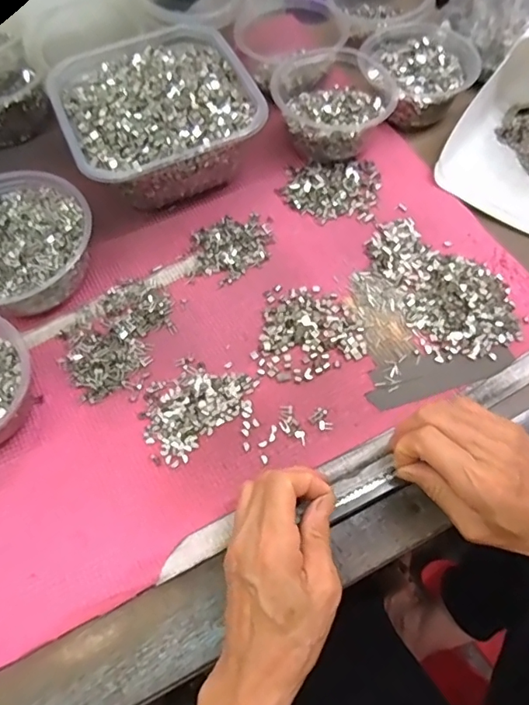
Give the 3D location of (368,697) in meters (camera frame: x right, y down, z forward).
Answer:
(0.096, 0.318, 0.476)

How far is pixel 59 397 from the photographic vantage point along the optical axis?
41.6 cm

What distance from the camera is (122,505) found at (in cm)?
37.6

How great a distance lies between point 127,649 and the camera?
1.137 ft

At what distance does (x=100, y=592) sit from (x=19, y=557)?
6.4 centimetres

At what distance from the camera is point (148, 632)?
1.148 feet

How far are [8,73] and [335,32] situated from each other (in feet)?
1.096

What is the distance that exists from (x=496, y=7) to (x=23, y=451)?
641 mm

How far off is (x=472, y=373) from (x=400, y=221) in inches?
6.21

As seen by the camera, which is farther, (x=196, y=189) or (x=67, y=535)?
(x=196, y=189)

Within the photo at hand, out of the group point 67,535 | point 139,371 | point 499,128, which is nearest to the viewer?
point 67,535

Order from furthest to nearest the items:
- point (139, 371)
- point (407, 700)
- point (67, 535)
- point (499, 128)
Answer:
point (499, 128), point (407, 700), point (139, 371), point (67, 535)

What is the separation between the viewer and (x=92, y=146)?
0.450 m

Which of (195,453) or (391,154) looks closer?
(195,453)

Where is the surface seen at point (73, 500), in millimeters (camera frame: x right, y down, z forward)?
(-140, 108, 380)

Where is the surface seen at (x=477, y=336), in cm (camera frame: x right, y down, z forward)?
(17.4, -1.3, 41.9)

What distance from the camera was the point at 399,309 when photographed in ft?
1.438

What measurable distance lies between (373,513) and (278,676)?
0.131 metres

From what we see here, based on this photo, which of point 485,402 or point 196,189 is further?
point 196,189

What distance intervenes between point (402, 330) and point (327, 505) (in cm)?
17.0

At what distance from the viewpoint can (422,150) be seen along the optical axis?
1.762 ft

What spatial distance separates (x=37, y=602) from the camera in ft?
1.145

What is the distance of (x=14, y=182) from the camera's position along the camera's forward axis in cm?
45.1
